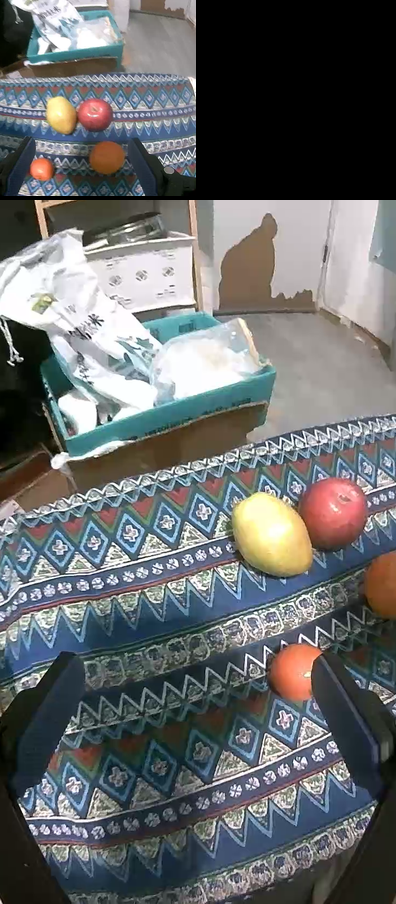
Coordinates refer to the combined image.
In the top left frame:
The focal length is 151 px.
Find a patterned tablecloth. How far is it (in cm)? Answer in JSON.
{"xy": [136, 94], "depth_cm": 35.1}
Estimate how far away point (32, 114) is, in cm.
36.0
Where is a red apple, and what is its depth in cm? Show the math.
Pixel: (95, 114)
Edge pixels: (77, 115), (112, 115)
Span in pixels = 112 - 77 = 35 px
Actual span ≈ 7.1 cm
Distance from the camera = focal length · actual span / span in pixels = 151 · 7.1 / 35 = 30.6 cm
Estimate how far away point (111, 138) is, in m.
0.314
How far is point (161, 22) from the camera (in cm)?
121.4
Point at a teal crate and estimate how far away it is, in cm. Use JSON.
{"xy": [78, 50], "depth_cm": 49.0}
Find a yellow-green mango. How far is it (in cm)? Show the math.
Pixel: (61, 115)
Edge pixels: (61, 96), (61, 133)
Span in pixels = 133 - 96 = 37 px
Actual span ≈ 7.7 cm
Distance from the camera = focal length · actual span / span in pixels = 151 · 7.7 / 37 = 31.4 cm
